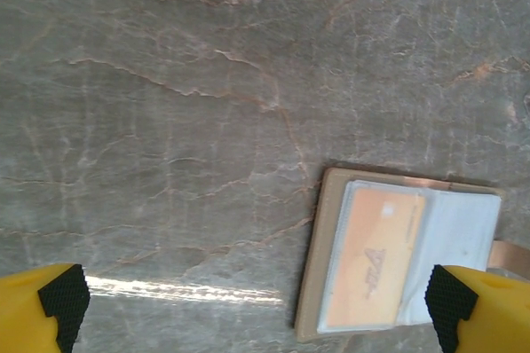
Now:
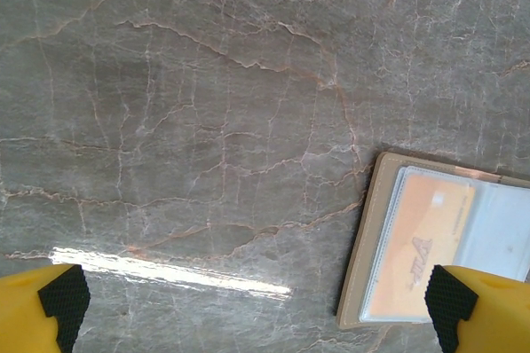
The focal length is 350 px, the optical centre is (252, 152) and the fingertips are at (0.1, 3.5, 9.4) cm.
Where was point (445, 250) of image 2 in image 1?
[399, 258]
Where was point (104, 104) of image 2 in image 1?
[43, 139]
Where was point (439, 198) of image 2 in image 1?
[388, 209]
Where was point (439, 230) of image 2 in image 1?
[391, 239]
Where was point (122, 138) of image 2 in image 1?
[65, 171]
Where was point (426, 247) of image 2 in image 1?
[380, 257]
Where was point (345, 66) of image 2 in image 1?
[287, 88]
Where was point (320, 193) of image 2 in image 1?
[269, 211]
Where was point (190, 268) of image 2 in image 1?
[142, 292]
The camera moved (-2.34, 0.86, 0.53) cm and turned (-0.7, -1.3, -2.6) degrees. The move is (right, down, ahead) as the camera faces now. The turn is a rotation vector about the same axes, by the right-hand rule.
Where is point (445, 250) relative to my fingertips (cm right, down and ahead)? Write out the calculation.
Same point in image 1: (399, 258)
Lens distortion: small
With the camera's turn undone = (399, 258) rotated by (0.7, 1.3, 2.6) degrees = (403, 261)
Parallax in x = 403 - 445 = -42 px
Pixels from centre = 403 - 252 = 151 px
Depth = (focal length * move right - pixels from centre * move ahead) / parallax = (350 * (-2.34) - 151 * 0.53) / (-42) = (-819 - 80.03) / (-42) = -899.03 / (-42) = 21.4 cm
Right of the camera = (x - centre x) * depth / focal length = (445 - 252) * 21.4 / 350 = 11.8 cm
Down from the camera = (y - centre y) * depth / focal length = (250 - 152) * 21.4 / 350 = 6.0 cm
From the fingertips = (right, down, depth) - fingertips = (11.8, 6.0, 21.4) - (0.1, 3.5, 9.4) = (11.7, 2.5, 12.0) cm
Is that point where the fingertips would close? no
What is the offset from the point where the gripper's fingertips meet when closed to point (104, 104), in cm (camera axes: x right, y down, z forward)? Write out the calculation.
Same point in image 1: (43, 139)
Lens distortion: small
With the camera's turn undone = (43, 139) rotated by (0.7, 1.3, 2.6) degrees = (54, 126)
Parallax in x = 54 - 104 = -50 px
Pixels from centre = 54 - 252 = -198 px
Depth = (focal length * move right - pixels from centre * move ahead) / parallax = (350 * (-2.34) - (-198) * 0.53) / (-50) = (-819 - (-104.94)) / (-50) = -714.06 / (-50) = 14.3 cm
Right of the camera = (x - centre x) * depth / focal length = (104 - 252) * 14.3 / 350 = -6.0 cm
Down from the camera = (y - centre y) * depth / focal length = (104 - 152) * 14.3 / 350 = -2.0 cm
From the fingertips = (right, down, depth) - fingertips = (-6.0, -2.0, 14.3) - (0.1, 3.5, 9.4) = (-6.1, -5.5, 4.9) cm
Is that point where the fingertips would close? no
